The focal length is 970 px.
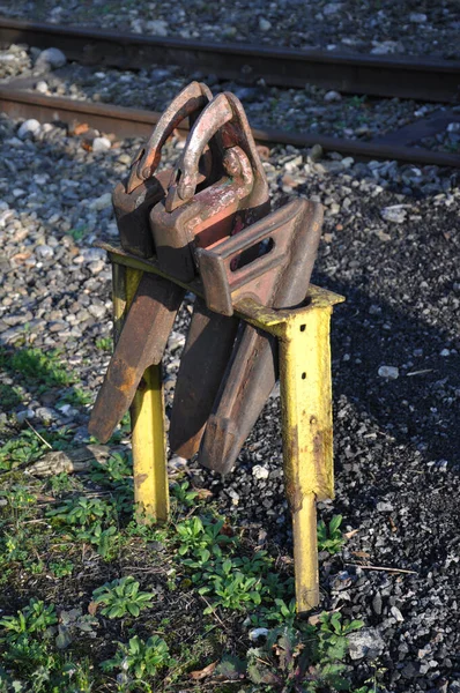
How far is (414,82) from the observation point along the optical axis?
7715 millimetres

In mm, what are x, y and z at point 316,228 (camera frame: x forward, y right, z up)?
(2760, 246, 339)

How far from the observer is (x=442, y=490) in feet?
12.4

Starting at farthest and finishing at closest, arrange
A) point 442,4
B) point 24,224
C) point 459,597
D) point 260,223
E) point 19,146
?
1. point 442,4
2. point 19,146
3. point 24,224
4. point 459,597
5. point 260,223

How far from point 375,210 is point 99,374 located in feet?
7.50

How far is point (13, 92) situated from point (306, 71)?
2.52 meters

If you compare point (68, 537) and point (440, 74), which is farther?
point (440, 74)

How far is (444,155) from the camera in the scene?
6.43m

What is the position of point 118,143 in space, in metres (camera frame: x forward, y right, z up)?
(7.59, -0.88, 1.59)

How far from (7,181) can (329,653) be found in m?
4.97

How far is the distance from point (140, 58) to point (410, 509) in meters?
6.60

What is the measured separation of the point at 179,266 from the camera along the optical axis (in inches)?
110

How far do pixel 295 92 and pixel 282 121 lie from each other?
25.5 inches

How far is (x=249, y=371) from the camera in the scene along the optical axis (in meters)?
2.82

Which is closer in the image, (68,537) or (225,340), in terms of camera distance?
(225,340)

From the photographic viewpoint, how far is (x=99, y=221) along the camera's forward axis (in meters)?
6.38

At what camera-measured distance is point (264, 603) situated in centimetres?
334

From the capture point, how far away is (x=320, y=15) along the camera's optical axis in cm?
993

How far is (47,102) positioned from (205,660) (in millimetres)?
5952

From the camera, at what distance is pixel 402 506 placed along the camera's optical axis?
12.2 ft

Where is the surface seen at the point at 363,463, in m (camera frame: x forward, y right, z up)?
(3.98, 0.55, -0.48)

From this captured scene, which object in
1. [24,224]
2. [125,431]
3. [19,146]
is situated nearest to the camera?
[125,431]

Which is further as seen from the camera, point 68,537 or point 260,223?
point 68,537
